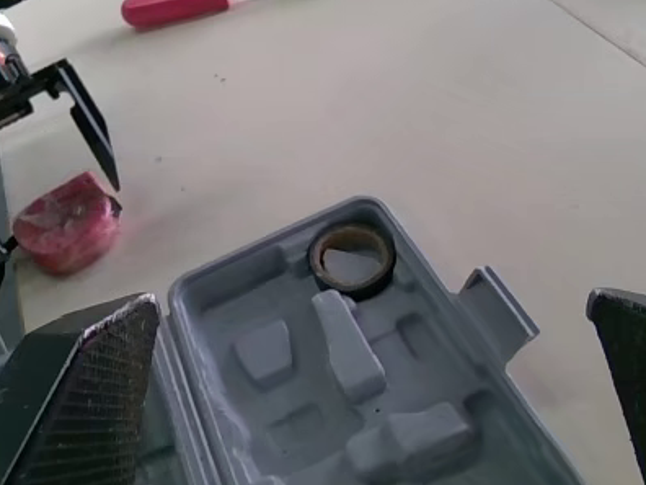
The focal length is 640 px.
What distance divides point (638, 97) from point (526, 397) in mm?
214

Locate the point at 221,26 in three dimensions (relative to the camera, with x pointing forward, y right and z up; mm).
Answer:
(503, -80, 168)

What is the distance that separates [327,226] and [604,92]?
18.7cm

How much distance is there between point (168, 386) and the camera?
28.4 cm

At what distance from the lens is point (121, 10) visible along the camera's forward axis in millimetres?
516

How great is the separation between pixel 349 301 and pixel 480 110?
158mm

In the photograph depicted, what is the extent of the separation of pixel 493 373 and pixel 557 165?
0.140 metres

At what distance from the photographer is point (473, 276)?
0.905 ft

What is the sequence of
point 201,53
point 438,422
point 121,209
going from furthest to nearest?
point 201,53, point 121,209, point 438,422

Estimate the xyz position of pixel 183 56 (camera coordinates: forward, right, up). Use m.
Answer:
(0.490, -0.107, 0.142)

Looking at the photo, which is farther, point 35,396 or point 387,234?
point 387,234

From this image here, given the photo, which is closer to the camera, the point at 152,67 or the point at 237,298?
the point at 237,298

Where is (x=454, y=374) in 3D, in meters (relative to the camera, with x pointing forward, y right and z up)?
(0.274, 0.056, -0.057)

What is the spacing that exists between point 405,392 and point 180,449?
9.8 cm

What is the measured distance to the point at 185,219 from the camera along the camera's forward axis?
38.0 cm

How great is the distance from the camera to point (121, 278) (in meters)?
0.362

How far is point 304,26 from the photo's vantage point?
0.480 m

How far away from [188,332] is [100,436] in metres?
0.235

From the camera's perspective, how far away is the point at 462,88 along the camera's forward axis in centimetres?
40.2

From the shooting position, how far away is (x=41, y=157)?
449 mm

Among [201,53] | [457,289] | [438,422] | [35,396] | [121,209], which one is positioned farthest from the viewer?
[201,53]

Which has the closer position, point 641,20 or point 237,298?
point 237,298

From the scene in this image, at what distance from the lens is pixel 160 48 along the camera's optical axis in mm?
503
